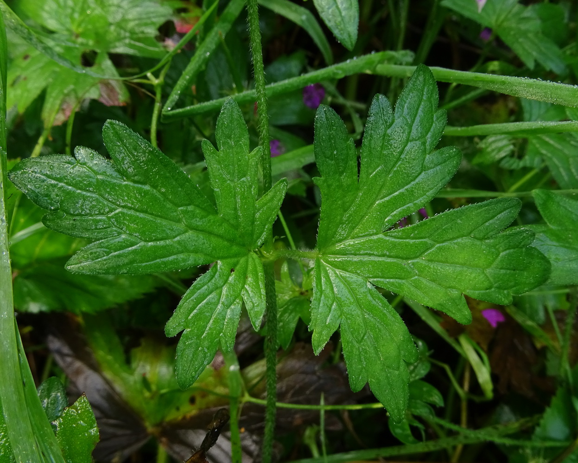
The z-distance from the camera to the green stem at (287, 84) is 0.142m.
